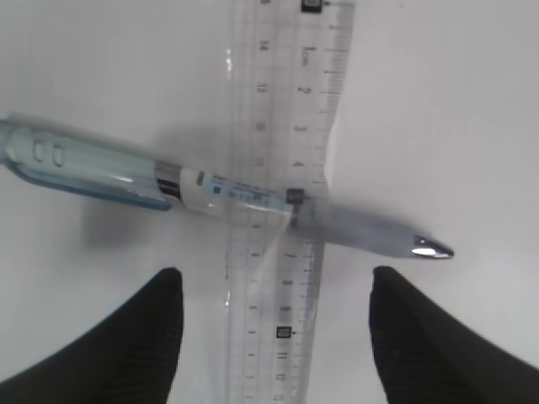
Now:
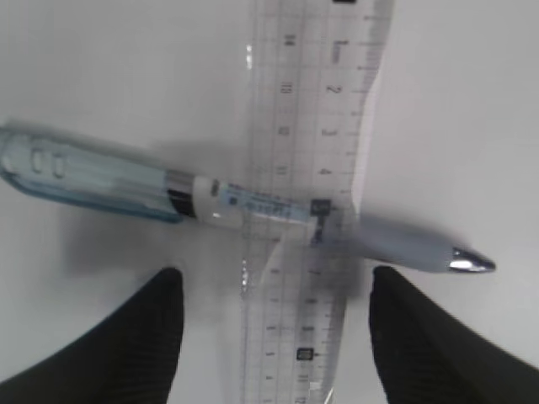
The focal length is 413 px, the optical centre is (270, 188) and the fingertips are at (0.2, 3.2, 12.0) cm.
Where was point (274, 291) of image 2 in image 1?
[254, 273]
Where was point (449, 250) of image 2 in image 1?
[411, 238]
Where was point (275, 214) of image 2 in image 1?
[255, 202]
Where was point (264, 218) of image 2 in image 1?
[245, 206]
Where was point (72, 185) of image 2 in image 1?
[70, 174]
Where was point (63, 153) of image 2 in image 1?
[62, 144]
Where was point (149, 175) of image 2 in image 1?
[140, 165]
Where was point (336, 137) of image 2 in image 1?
[307, 133]
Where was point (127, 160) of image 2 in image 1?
[120, 152]
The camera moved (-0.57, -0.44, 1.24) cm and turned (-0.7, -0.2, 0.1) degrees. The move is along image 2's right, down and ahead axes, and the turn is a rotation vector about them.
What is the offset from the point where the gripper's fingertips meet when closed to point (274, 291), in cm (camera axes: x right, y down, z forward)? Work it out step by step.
Match in image 1: (254, 273)
Lens distortion: small
Without the rotation = (254, 273) rotated by (0.7, 0.2, -0.1) degrees = (256, 268)
Parallax in y = 268 - 291 = -23 px
Pixels from centre = 268 - 188 = 80 px
Depth = (focal length * move down - pixels from centre * move ahead) / parallax = (413 * (-0.44) - 80 * 1.24) / (-23) = (-181.72 - 99.2) / (-23) = -280.92 / (-23) = 12.2 cm
Right of the camera = (x - centre x) * depth / focal length = (274 - 270) * 12.2 / 413 = 0.1 cm
Down from the camera = (y - centre y) * depth / focal length = (291 - 188) * 12.2 / 413 = 3.0 cm
Offset = (right, down, depth) - fingertips = (0.1, 3.0, 12.2) - (0.2, 3.2, 12.0) = (-0.1, -0.2, 0.2) cm
Would closing now pinch that exact spot? yes
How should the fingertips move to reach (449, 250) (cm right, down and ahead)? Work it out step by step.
Match in image 1: (411, 238)
Lens distortion: small
Without the rotation = (411, 238) rotated by (0.7, 0.2, -0.1) degrees = (412, 233)
Parallax in x = 412 - 449 = -37 px
Pixels from centre = 412 - 270 = 142 px
Depth = (focal length * move right - pixels from centre * move ahead) / parallax = (413 * (-0.57) - 142 * 1.24) / (-37) = (-235.41 - 176.08) / (-37) = -411.49 / (-37) = 11.1 cm
Right of the camera = (x - centre x) * depth / focal length = (449 - 270) * 11.1 / 413 = 4.8 cm
Down from the camera = (y - centre y) * depth / focal length = (250 - 188) * 11.1 / 413 = 1.7 cm
Offset = (right, down, depth) - fingertips = (4.8, 1.7, 11.1) - (0.2, 3.2, 12.0) = (4.6, -1.5, -0.9) cm
Would closing now pinch that exact spot? maybe
